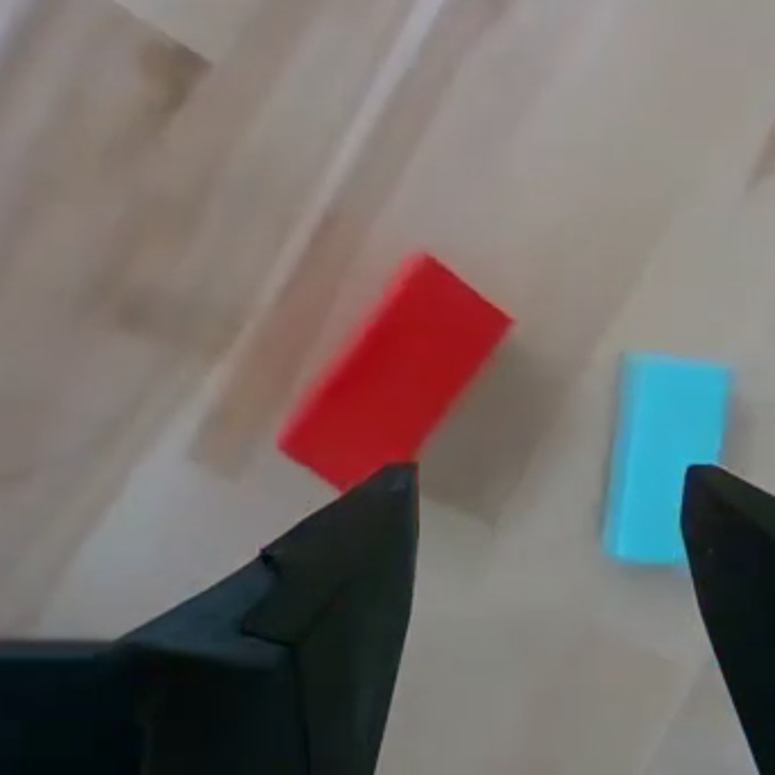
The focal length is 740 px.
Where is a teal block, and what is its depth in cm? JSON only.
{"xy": [667, 452], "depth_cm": 22.2}
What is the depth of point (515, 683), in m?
0.233
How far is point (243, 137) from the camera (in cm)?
19.7
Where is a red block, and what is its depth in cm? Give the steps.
Location: (395, 368)
Endpoints: (322, 477), (466, 284)
Apparent span = √((466 − 322)² + (477 − 284)²) = 241 px
Physical span ≈ 6.0 cm
Distance = focal length × physical span / apparent span = 740 × 6.0 / 241 = 18.4 cm
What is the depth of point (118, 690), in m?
0.034
